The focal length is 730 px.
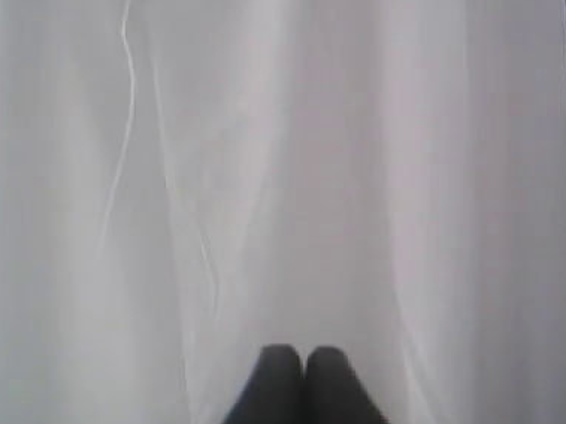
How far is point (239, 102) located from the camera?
0.789 meters

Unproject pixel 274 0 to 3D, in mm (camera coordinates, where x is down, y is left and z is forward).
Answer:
(-223, 9, 775)

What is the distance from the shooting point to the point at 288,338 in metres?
0.809

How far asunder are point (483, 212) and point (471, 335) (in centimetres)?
13.5

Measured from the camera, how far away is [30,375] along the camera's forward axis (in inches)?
32.50

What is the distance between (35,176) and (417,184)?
414 millimetres

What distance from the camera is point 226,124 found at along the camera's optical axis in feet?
2.601

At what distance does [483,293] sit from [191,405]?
1.125 ft

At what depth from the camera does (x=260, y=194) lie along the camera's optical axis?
0.797 m

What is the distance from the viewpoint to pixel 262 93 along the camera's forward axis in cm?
78.6

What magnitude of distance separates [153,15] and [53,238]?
26.5cm

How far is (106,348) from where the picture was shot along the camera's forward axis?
0.819 meters

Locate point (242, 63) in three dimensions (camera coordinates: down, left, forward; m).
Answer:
(-0.159, 0.043, 0.785)

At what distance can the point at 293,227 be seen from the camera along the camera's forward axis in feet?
2.614

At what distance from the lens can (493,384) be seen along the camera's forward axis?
2.646ft

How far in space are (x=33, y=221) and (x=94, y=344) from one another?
0.150 meters

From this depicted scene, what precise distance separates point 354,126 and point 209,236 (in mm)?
197

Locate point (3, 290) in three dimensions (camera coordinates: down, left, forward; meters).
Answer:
(0.086, 0.306, 0.817)
